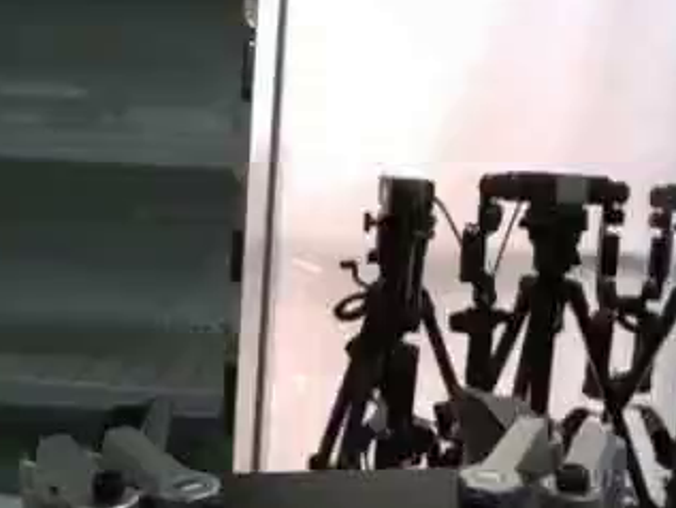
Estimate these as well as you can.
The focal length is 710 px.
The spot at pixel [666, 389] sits 1.5m from the camera.
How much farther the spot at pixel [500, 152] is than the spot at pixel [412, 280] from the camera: 0.6m.
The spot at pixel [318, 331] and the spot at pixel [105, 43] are 0.7m apart.
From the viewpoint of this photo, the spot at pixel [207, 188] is 1.4m away.
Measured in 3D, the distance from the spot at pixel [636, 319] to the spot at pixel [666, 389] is 0.3m.
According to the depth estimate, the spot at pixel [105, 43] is 1.4m from the camera.
